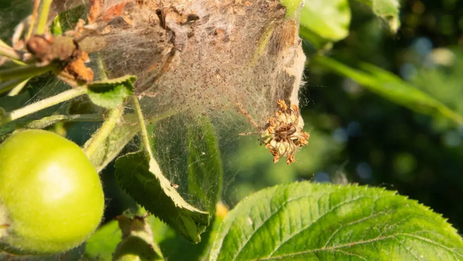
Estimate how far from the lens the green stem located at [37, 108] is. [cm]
20.0 centimeters.

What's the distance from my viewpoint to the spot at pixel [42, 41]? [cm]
17.8 centimeters.

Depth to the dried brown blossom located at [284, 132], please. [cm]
21.7 centimeters.

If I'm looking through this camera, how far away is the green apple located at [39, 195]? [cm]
17.7 centimeters.

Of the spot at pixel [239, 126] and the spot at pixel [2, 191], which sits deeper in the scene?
The spot at pixel [239, 126].

